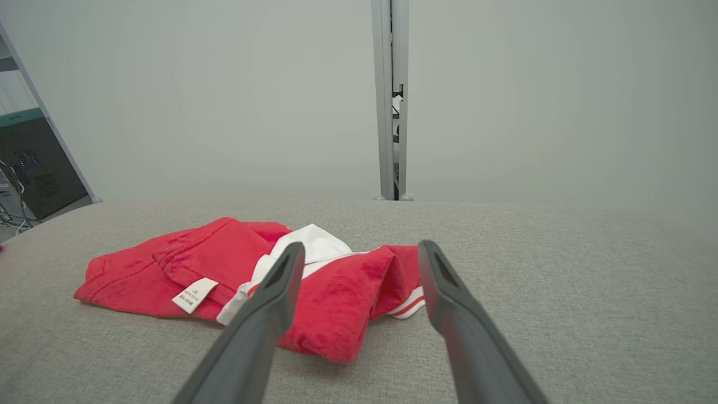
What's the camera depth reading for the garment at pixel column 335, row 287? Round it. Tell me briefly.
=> Somewhere near 0.19 metres.
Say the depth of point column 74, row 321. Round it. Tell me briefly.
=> Maybe 0.24 metres.
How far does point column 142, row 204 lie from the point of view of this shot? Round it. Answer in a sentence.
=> The camera is 0.50 metres from point column 142, row 204.
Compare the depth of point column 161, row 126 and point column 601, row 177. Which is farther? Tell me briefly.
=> point column 161, row 126
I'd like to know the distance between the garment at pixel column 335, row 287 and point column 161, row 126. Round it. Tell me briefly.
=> Close to 0.76 metres.
